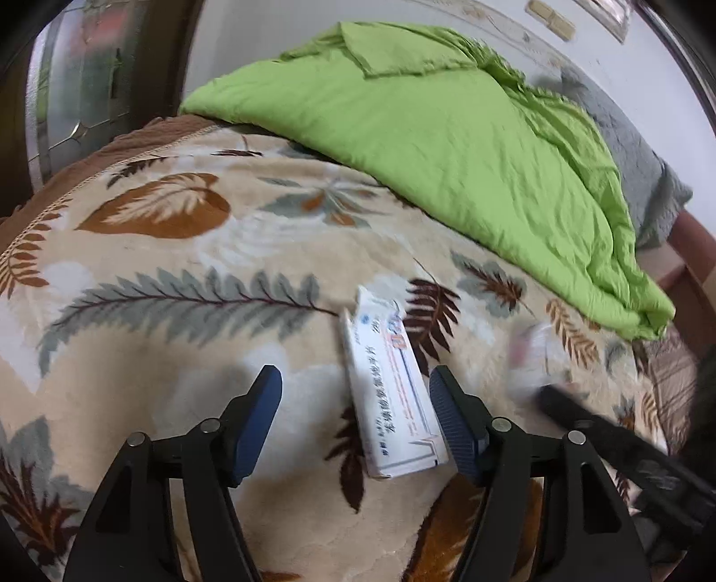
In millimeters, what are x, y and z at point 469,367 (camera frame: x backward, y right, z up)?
(-227, 101, -62)

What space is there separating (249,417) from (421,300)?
8.05 inches

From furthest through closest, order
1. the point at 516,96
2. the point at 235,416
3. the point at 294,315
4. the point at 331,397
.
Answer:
the point at 516,96
the point at 294,315
the point at 331,397
the point at 235,416

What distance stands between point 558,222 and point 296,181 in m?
0.521

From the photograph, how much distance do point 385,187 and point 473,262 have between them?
0.580 ft

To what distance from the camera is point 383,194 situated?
38.9 centimetres

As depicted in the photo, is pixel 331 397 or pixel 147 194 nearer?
pixel 331 397

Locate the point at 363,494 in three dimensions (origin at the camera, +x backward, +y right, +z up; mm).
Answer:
(-124, 3, -108)

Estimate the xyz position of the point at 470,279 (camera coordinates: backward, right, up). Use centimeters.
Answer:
(-33.3, 14.7, 2.5)

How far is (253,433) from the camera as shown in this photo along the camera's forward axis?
8.2 cm

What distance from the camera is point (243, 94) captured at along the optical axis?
0.342 meters

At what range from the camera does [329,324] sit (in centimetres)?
19.6

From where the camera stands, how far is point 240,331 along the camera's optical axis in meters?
0.168

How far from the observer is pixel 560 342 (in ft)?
1.050

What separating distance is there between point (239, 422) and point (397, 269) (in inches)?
8.63

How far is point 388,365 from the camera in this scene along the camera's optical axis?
0.567ft

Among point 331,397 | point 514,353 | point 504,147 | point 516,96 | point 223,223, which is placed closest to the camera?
point 331,397

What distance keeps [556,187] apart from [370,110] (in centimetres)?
42.9

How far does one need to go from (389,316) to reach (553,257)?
0.439 meters

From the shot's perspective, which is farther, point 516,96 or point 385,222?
point 516,96

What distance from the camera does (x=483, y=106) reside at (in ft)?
1.333

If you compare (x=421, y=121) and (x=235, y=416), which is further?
(x=421, y=121)

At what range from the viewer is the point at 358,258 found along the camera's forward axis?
0.249 m
